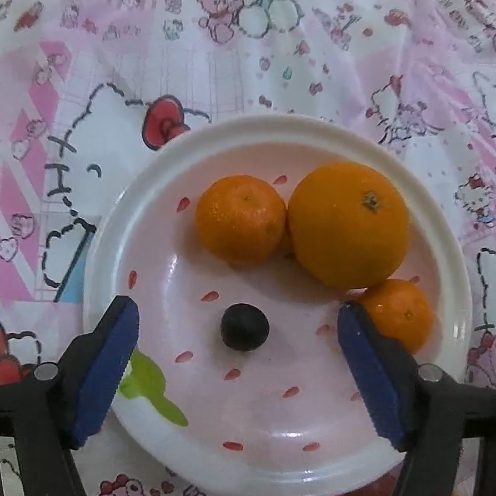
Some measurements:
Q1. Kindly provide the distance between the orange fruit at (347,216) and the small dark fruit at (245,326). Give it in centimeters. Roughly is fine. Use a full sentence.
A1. The vector from the orange fruit at (347,216) to the small dark fruit at (245,326) has a length of 7 cm.

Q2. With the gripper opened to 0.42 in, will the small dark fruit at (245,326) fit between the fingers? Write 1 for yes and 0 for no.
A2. 0

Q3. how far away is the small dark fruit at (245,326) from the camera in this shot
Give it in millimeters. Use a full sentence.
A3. The small dark fruit at (245,326) appears at a camera distance of 152 mm.

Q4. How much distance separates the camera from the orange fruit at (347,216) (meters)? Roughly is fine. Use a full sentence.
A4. Along the camera's viewing axis, the orange fruit at (347,216) is 0.14 m out.

